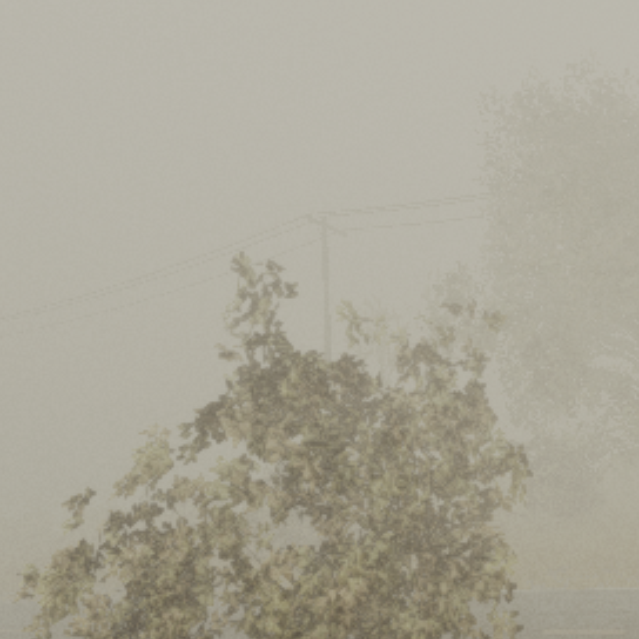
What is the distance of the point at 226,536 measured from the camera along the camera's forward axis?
8.93 m

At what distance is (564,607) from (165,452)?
10.3 m

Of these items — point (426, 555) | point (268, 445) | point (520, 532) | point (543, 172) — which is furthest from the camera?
point (520, 532)

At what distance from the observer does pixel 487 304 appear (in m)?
24.5

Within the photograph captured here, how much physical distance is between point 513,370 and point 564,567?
6.16 metres

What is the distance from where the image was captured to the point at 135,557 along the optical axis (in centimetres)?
888

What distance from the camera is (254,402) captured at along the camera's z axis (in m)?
9.66

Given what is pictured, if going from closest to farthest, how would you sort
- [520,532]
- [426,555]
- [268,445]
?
1. [268,445]
2. [426,555]
3. [520,532]

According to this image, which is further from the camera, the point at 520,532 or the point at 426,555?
the point at 520,532

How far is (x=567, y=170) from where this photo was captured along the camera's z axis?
24.2 m

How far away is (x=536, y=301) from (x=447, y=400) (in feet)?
57.0

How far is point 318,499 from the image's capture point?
9.50 metres

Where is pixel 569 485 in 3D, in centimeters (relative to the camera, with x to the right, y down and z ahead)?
(838, 531, 2502)

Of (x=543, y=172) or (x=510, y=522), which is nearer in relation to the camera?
(x=543, y=172)

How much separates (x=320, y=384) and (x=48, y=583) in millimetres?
3341

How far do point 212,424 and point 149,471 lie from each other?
3.65 ft

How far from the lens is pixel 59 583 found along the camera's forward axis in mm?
8957

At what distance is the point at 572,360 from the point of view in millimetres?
21486

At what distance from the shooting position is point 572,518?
87.8 feet

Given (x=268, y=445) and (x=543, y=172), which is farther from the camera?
(x=543, y=172)

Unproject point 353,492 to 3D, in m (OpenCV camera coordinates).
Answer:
(0.53, 2.04, 9.91)

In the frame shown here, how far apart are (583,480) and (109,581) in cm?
1603
